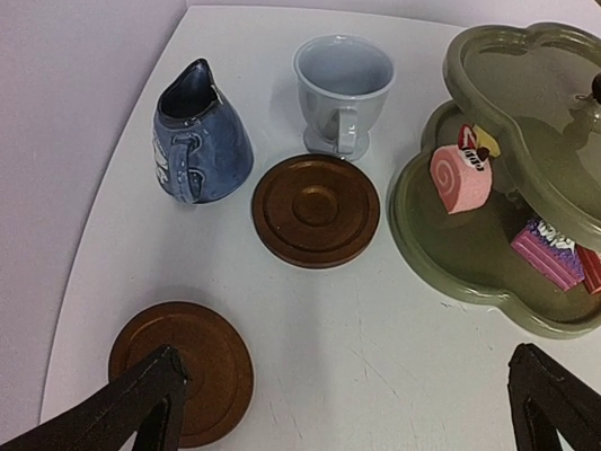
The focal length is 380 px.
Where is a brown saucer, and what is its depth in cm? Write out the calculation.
Position in the image: (317, 209)
Opposite edges: (253, 211), (379, 211)
Span in pixels = 379 - 253 = 126 px
Real span ≈ 10.7 cm
Distance = focal length × real span / span in pixels = 380 × 10.7 / 126 = 32.3 cm
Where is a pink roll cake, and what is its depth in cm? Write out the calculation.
Position in the image: (459, 174)
Opposite edges: (455, 146), (469, 209)
Span in pixels = √((469 - 455)² + (209 - 146)²) = 65 px
Real span ≈ 5.6 cm
Distance = focal length × real span / span in pixels = 380 × 5.6 / 65 = 32.7 cm
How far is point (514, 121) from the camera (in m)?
0.215
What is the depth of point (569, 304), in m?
0.293
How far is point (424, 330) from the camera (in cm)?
27.8
